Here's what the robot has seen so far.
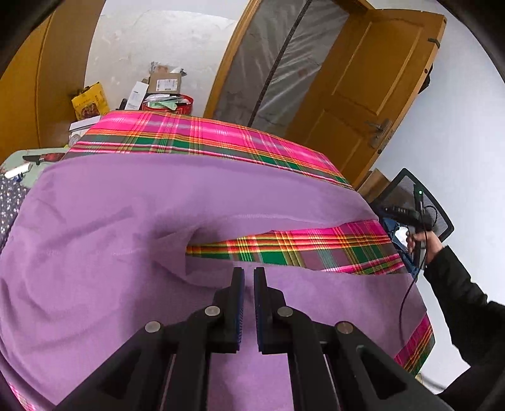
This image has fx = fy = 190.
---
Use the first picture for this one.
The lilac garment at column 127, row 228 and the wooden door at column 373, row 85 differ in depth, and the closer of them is the lilac garment.
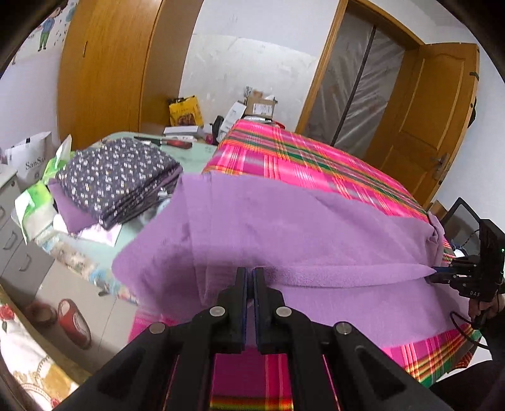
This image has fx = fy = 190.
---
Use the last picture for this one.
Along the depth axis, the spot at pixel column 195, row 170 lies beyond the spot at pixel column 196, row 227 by 0.35 metres.
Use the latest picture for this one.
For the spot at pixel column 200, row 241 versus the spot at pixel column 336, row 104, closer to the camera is the spot at pixel column 200, row 241.
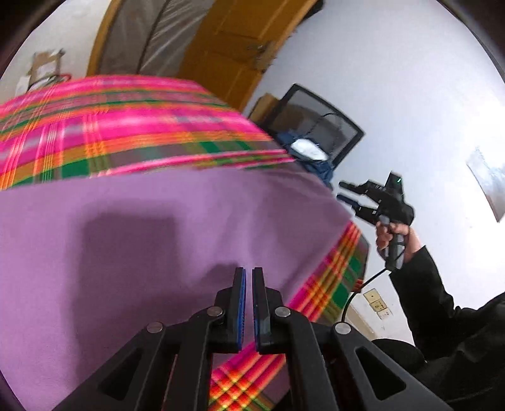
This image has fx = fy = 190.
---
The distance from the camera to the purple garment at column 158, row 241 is 0.13 metres.
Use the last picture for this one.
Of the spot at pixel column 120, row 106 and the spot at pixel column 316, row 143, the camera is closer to the spot at pixel column 120, row 106.
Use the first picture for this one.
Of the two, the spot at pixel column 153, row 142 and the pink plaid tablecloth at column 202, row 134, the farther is the pink plaid tablecloth at column 202, row 134.
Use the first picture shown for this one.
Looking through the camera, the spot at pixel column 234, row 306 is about 0.08 metres away.
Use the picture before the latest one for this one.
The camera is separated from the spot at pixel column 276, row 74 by 1.08 metres.
